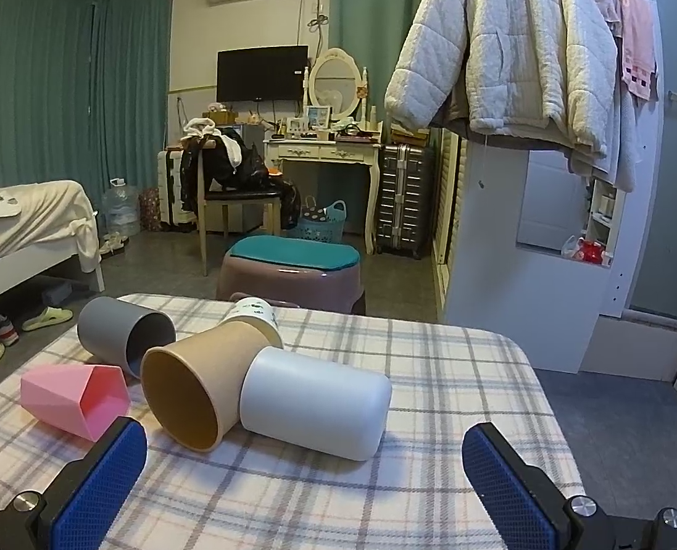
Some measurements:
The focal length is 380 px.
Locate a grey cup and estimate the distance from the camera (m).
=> (124, 337), 0.3 m
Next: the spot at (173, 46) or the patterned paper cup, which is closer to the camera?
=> The nearer one is the patterned paper cup.
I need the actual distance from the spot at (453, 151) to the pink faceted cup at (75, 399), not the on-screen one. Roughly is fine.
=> My estimate is 2.0 m.
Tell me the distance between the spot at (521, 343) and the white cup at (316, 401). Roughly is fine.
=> My estimate is 1.2 m.
